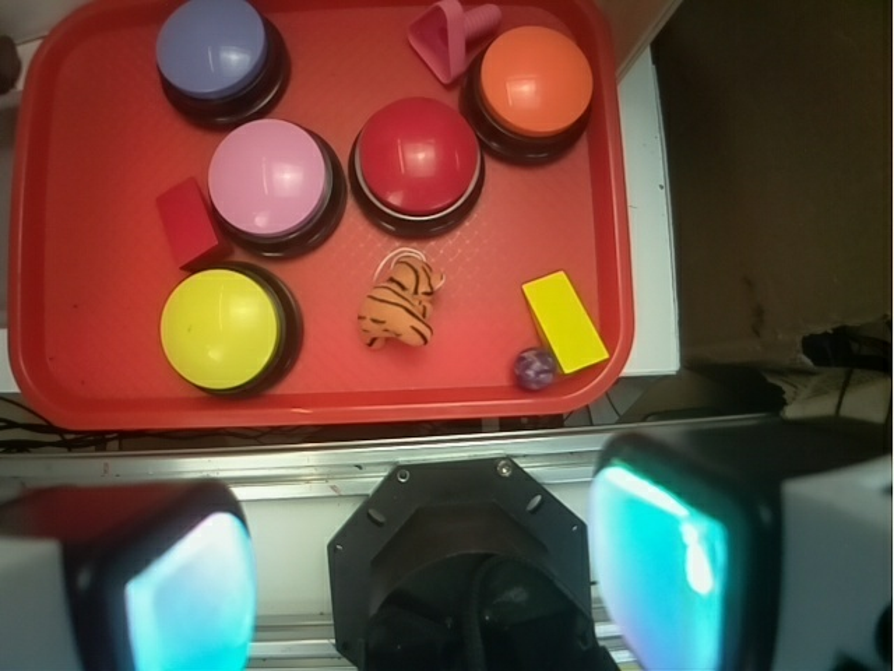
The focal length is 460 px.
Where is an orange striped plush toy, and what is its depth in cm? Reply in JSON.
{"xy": [400, 311], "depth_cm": 25.7}
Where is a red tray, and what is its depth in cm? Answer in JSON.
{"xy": [84, 399], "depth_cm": 28.5}
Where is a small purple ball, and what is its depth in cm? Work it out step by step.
Pixel: (537, 368)
Opposite edges: (525, 350), (544, 389)
Size in pixels = sqrt((544 - 525)^2 + (389 - 350)^2) = 43 px
Physical size: about 2.7 cm
Depth = focal length * physical size / size in pixels = 460 * 2.7 / 43 = 28.9 cm
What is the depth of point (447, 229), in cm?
29.8
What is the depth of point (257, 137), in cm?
26.7
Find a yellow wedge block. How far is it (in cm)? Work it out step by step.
Pixel: (565, 322)
Opposite edges: (541, 278), (587, 366)
Size in pixels = sqrt((587 - 541)^2 + (366 - 278)^2) = 99 px
Physical size: about 6.3 cm
Depth = focal length * physical size / size in pixels = 460 * 6.3 / 99 = 29.3 cm
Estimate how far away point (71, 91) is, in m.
0.295
